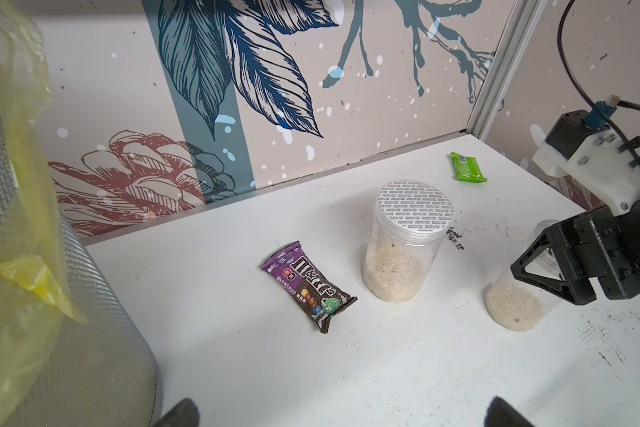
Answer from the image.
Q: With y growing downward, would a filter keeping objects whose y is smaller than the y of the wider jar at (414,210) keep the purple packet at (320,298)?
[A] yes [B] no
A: [B] no
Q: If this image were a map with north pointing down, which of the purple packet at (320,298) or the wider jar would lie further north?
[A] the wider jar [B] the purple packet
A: [B] the purple packet
